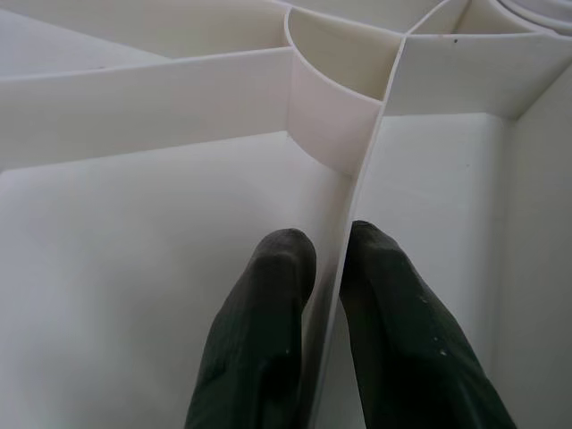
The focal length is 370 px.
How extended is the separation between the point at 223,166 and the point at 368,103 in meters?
0.056

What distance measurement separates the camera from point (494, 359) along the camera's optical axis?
3.90 inches

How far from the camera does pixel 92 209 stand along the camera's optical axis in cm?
12.6

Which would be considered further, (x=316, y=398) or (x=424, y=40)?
(x=424, y=40)

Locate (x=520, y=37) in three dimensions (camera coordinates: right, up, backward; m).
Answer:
(0.074, 0.057, -0.115)

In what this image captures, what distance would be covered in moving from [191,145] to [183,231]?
36mm

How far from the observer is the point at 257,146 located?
0.455 feet

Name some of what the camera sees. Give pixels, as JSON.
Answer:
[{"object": "thin rib", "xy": [352, 204]}]

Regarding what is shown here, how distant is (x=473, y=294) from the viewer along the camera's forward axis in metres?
0.109

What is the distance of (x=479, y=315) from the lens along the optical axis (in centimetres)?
10.6

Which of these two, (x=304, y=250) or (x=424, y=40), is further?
(x=424, y=40)

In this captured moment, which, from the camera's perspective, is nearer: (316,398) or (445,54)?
(316,398)

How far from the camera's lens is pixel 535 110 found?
13.4cm

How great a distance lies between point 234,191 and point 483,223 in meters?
0.087

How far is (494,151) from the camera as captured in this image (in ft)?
0.449

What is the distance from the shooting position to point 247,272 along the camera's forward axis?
7.2 cm

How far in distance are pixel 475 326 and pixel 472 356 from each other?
0.050 metres

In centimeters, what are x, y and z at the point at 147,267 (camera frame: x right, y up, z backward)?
(-4.5, -1.7, -11.3)
